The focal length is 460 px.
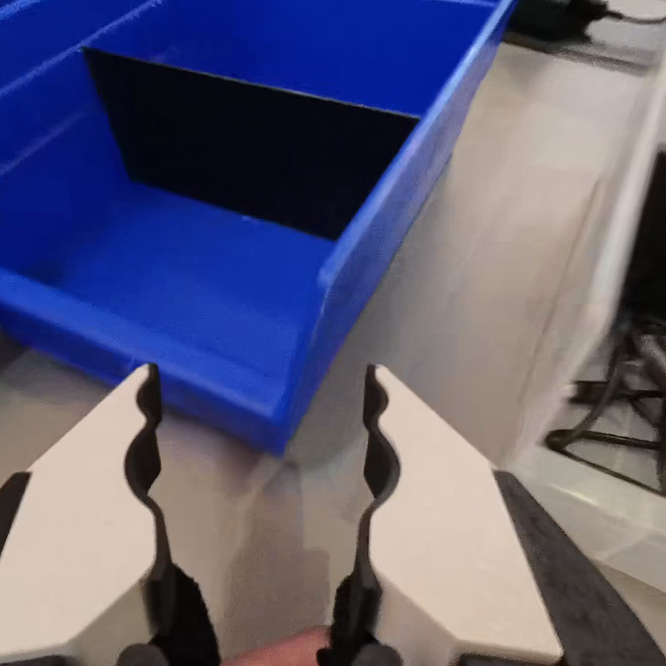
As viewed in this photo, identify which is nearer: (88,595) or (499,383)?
(88,595)

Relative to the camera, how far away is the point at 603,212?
19.1cm

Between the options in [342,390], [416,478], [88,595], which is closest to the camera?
[88,595]

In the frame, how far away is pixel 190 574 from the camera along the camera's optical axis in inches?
6.09

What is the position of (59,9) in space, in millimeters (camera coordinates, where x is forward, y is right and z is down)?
(250, -143, -162)

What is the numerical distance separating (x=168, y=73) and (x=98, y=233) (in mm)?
96

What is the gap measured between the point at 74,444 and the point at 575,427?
0.206 m

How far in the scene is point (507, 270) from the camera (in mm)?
284

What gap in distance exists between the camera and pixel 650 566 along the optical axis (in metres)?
0.141

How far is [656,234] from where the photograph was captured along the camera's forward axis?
232 mm

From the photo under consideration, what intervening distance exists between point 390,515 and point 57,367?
0.662ft

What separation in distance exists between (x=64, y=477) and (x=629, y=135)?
0.801ft

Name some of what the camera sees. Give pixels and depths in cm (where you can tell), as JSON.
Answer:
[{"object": "blue bin", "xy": [171, 280], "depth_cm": 25.7}, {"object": "table", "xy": [490, 280], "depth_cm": 27.8}, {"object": "clear tub", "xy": [643, 534]}]

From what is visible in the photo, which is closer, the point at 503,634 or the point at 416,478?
the point at 503,634

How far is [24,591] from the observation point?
0.184 feet

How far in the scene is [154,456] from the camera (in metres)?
0.098

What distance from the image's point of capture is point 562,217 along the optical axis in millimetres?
319

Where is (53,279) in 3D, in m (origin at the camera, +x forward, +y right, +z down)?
(0.251, -0.161, -0.029)
